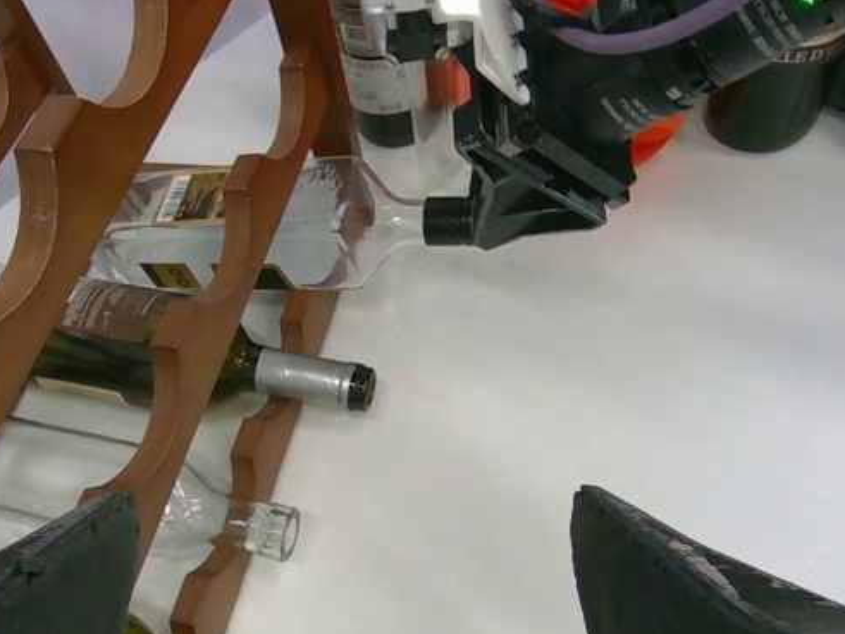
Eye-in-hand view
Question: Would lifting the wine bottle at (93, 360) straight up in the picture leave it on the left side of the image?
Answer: Yes.

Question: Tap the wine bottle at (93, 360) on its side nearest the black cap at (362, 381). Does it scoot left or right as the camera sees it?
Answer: Left.

